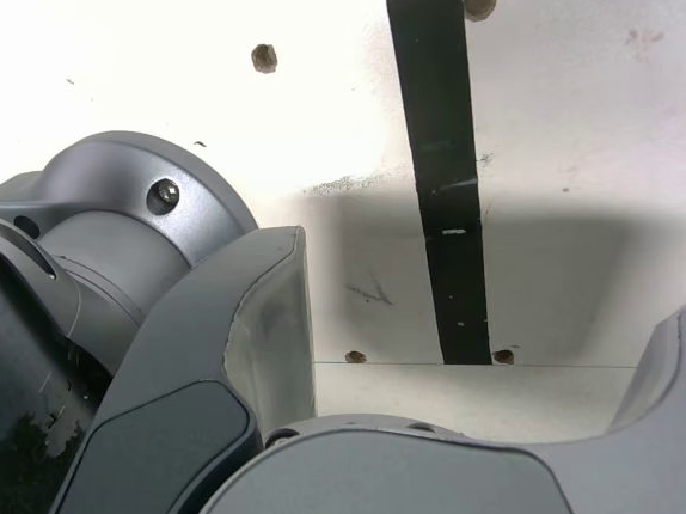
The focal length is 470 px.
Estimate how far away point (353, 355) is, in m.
0.220
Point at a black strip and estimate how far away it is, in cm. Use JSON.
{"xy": [424, 13], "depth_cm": 12.9}
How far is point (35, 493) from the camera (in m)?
0.121
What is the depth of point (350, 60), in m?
0.142
